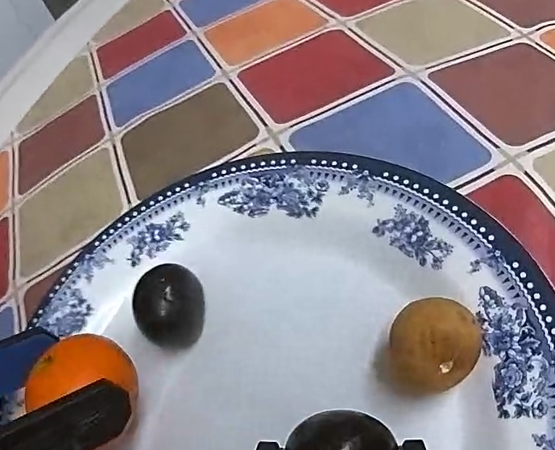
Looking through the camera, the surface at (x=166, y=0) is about 15.8 inches away.
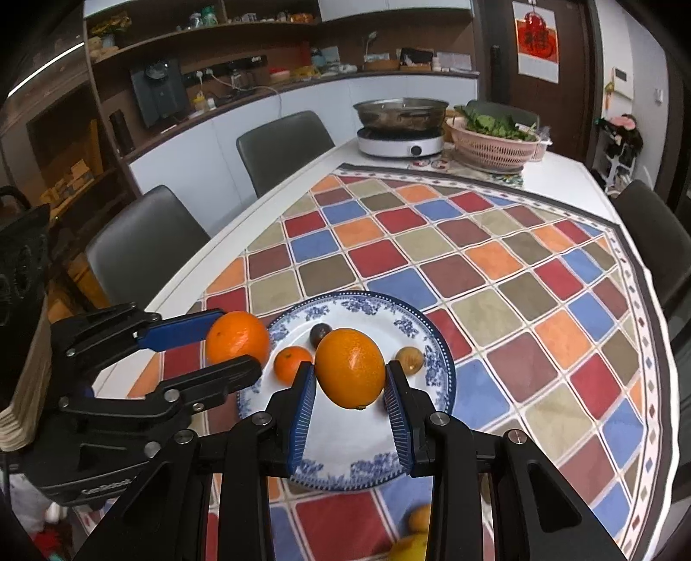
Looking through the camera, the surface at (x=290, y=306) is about 13.3 inches away.
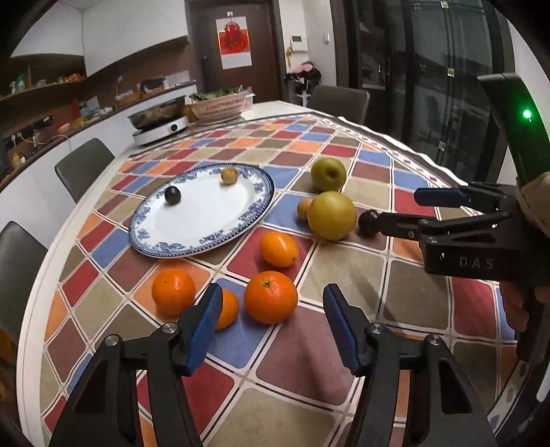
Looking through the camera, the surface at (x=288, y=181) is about 12.5 inches away.
